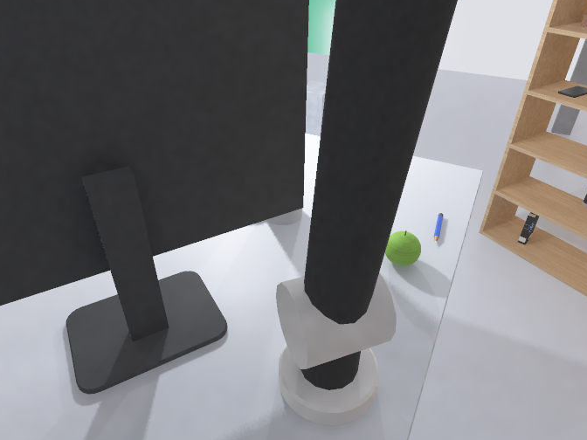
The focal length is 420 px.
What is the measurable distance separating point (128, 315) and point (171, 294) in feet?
0.37

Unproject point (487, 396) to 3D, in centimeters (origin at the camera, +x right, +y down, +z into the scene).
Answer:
(67.9, 61.7, 148.4)

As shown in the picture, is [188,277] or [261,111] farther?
[188,277]

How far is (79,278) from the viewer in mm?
556

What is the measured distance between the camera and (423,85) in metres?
0.29

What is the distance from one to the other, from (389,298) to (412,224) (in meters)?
0.45

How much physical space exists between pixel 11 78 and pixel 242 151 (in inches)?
10.95

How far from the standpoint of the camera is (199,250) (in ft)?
2.68

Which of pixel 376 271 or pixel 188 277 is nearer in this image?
pixel 376 271

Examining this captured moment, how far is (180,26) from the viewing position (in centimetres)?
46.1

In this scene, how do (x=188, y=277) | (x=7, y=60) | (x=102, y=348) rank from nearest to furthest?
(x=7, y=60)
(x=102, y=348)
(x=188, y=277)

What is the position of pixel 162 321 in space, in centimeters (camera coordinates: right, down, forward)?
(-19.9, 15.4, 63.6)

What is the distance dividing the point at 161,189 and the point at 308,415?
1.136ft

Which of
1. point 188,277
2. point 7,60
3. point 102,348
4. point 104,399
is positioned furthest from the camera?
point 188,277

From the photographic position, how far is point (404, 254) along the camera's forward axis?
75.0cm

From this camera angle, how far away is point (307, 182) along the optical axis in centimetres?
103.8

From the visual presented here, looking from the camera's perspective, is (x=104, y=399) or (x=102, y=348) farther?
(x=102, y=348)

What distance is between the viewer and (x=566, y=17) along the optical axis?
1.69 meters

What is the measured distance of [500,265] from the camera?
205.0 cm

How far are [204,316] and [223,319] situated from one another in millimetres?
31

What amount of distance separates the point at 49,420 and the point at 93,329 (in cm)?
13.8

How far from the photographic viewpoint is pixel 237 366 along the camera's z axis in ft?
1.99

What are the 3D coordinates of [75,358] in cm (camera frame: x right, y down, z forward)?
(-31.3, 19.9, 60.1)
